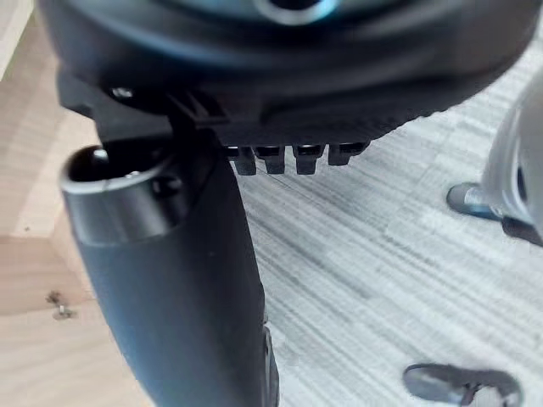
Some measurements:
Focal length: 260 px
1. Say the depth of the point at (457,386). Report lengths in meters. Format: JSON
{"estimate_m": 0.474}
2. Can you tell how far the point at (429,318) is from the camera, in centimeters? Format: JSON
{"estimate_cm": 51.4}
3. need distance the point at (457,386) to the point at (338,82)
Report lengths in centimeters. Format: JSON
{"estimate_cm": 65.0}
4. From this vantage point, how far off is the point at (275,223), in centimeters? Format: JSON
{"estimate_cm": 67.1}
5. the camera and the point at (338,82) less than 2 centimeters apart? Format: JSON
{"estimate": false}
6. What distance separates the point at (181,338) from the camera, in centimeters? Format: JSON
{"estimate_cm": 5.6}
